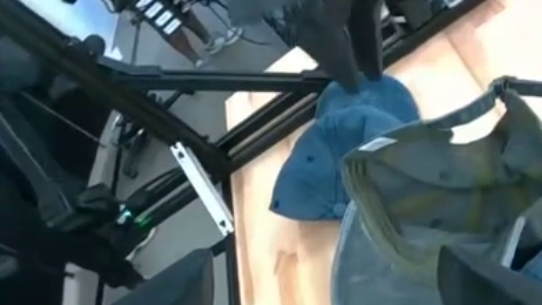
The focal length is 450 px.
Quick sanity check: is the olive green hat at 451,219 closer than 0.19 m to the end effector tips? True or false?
false
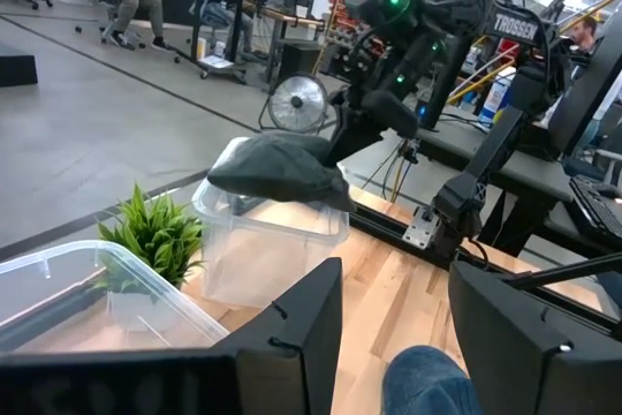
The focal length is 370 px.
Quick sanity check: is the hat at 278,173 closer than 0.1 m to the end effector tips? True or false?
false
